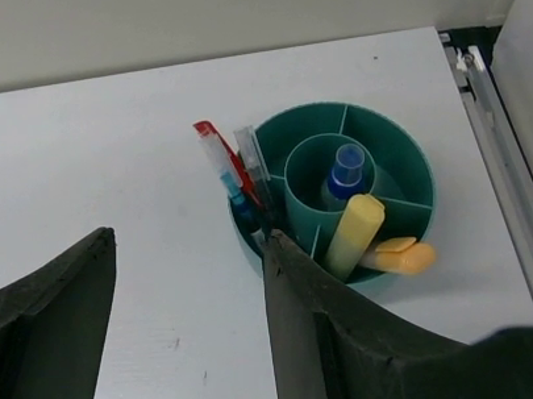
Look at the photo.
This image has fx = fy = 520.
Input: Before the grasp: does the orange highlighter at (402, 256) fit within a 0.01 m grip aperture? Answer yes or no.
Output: No.
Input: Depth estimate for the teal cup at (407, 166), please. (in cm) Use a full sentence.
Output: The camera sees the teal cup at (407, 166) at a depth of 40.4 cm.
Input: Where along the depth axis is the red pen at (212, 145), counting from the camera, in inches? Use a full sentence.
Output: The red pen at (212, 145) sits 14.8 in from the camera.
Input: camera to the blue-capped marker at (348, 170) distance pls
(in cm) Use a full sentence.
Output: The distance between the lens and the blue-capped marker at (348, 170) is 31.6 cm.
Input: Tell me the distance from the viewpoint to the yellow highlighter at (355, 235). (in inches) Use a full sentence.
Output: The camera is separated from the yellow highlighter at (355, 235) by 13.0 in.
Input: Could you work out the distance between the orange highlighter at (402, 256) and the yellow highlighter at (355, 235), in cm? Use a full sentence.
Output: The straight-line distance between the orange highlighter at (402, 256) and the yellow highlighter at (355, 235) is 3.1 cm.
